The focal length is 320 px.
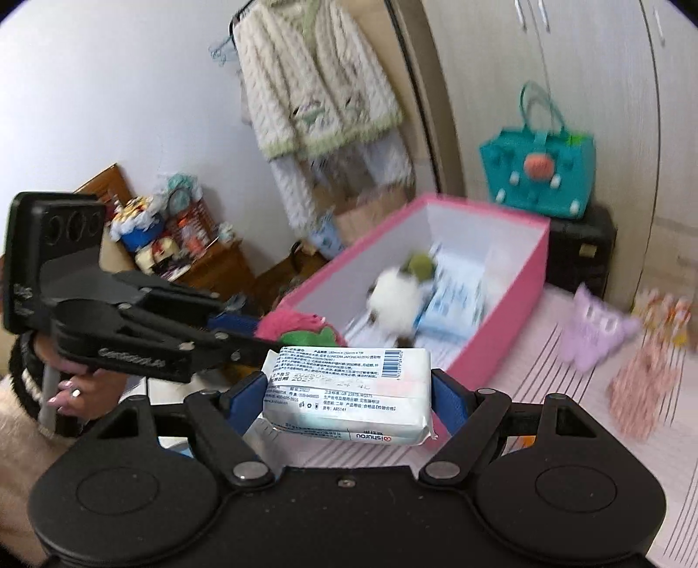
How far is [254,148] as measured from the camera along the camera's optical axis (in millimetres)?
1505

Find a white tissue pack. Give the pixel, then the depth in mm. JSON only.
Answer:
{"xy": [346, 385], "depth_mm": 132}

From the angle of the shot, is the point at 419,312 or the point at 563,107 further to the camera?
the point at 563,107

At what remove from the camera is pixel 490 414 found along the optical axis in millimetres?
77

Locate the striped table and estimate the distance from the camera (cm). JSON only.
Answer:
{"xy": [545, 385], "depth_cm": 30.4}

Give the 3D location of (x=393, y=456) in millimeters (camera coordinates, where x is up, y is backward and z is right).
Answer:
(-155, -303, 48)

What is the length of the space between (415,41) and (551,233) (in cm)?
85.6

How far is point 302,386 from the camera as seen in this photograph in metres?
0.13

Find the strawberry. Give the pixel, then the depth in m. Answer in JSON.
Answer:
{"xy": [296, 328], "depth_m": 0.194}

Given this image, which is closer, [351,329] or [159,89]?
[351,329]

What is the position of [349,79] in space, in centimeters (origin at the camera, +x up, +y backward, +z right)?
(82.9, -100.3, 1.2)

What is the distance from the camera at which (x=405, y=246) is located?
48.2 cm

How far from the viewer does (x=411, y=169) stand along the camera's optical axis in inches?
52.15

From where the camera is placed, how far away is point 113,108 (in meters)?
0.98

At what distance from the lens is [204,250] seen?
1266mm

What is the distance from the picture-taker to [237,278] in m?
1.34

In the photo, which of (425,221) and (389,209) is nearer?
(425,221)

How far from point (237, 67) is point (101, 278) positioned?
1.59 m

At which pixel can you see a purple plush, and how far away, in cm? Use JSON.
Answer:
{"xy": [598, 328], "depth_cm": 28.9}

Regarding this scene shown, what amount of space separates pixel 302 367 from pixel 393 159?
4.314 feet

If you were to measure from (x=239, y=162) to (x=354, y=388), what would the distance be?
1.64 m

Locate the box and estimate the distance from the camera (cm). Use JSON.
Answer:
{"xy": [501, 331], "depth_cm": 30.3}
